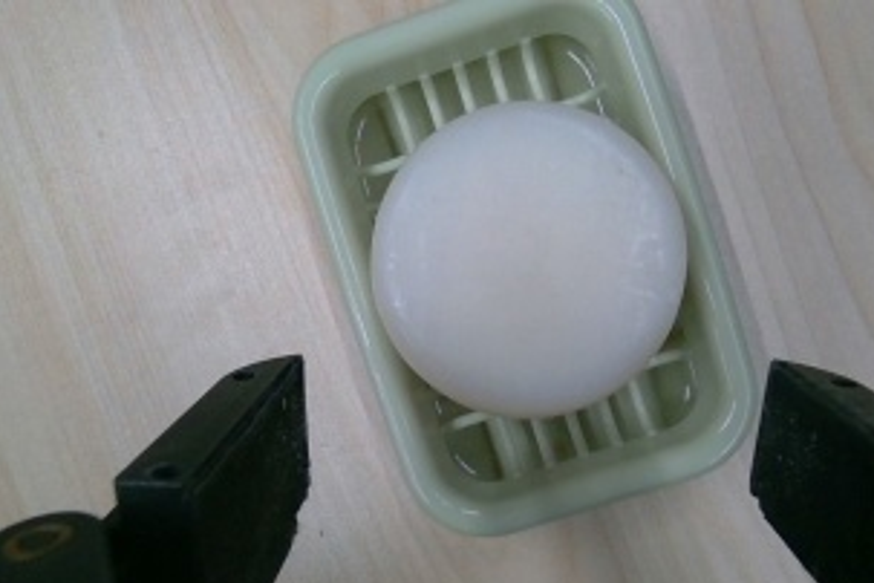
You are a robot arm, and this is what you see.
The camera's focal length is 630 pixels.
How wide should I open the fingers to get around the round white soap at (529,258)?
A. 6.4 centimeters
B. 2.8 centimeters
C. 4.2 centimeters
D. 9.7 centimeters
A
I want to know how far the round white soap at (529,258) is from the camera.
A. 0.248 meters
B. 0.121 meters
B
